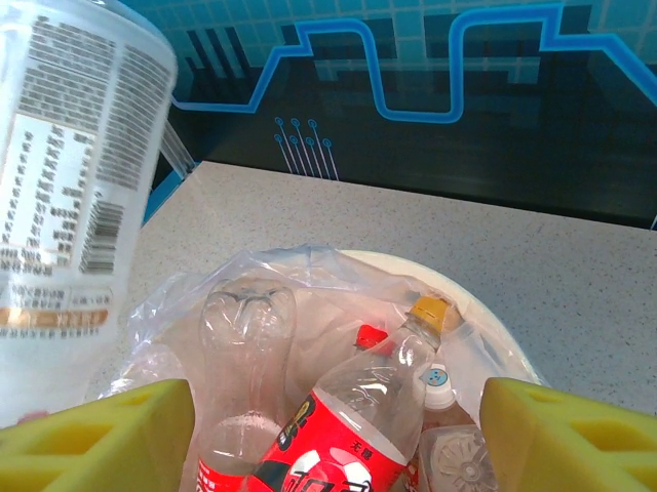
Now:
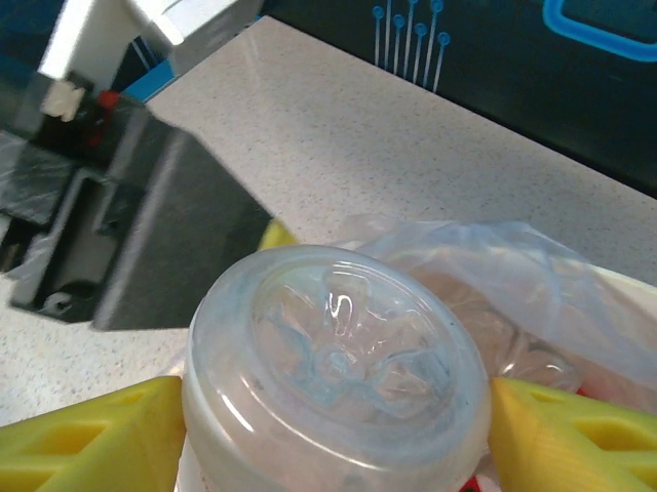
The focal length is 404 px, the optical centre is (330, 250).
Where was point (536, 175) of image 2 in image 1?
[424, 217]
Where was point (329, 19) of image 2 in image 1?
[247, 151]
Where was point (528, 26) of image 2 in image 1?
[373, 120]
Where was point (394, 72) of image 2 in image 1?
[305, 174]
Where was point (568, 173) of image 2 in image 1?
[447, 209]
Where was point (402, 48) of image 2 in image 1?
[304, 157]
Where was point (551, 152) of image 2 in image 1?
[432, 197]
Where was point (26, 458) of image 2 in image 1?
on the gripper
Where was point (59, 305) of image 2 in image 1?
moved
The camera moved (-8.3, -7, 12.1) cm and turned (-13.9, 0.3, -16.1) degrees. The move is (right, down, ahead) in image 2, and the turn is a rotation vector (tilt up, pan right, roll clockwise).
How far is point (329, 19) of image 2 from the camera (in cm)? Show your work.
Same point in image 1: (247, 151)
Lens distortion: small
Corrected for the turn = (247, 151) rotated by (13.9, -0.3, 16.1) degrees = (285, 17)
Parallax in x = 285 - 329 = -44 px
Pixels from centre = 285 - 330 = -45 px
Depth = (focal length · move right - pixels from centre · move ahead) / parallax = (404 · (-8.3) - (-45) · 12.1) / (-44) = (-3353.2 - (-544.5)) / (-44) = -2808.7 / (-44) = 63.8 cm
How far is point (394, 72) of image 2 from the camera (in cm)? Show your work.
Same point in image 1: (305, 174)
Lens distortion: small
Corrected for the turn = (305, 174) rotated by (13.9, -0.3, 16.1) degrees = (339, 62)
Parallax in x = 339 - 394 = -55 px
Pixels from centre = 339 - 330 = 9 px
Depth = (focal length · move right - pixels from centre · move ahead) / parallax = (404 · (-8.3) - 9 · 12.1) / (-55) = (-3353.2 - 108.9) / (-55) = -3462.1 / (-55) = 62.9 cm
